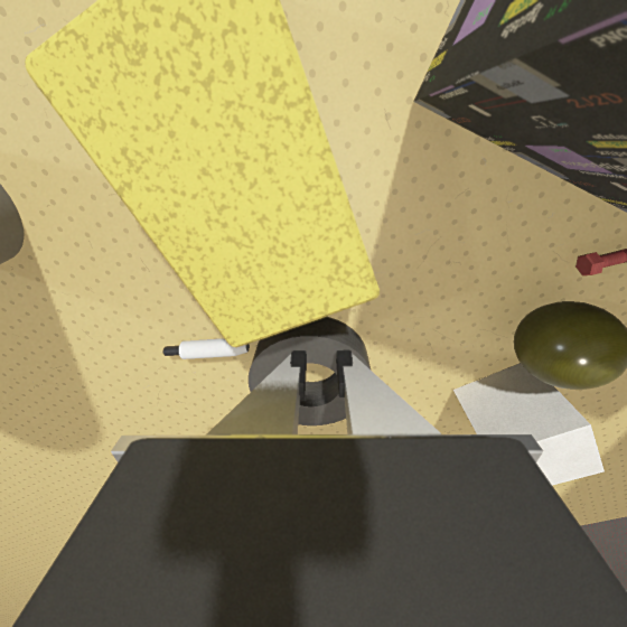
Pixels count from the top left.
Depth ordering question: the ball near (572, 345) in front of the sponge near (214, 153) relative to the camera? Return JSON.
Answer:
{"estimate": false}
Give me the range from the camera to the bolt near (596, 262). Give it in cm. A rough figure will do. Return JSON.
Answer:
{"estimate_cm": 12}
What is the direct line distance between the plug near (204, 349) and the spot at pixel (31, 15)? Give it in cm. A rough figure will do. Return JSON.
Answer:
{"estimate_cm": 13}
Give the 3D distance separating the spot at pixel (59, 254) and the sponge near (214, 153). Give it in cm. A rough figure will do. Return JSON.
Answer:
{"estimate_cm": 11}
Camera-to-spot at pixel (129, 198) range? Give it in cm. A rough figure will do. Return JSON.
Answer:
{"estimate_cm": 8}
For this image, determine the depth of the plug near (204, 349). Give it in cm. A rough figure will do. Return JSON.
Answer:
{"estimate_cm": 15}
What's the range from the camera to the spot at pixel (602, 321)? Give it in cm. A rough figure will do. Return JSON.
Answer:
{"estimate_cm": 11}
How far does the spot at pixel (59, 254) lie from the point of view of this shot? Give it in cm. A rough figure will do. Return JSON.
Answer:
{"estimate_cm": 13}
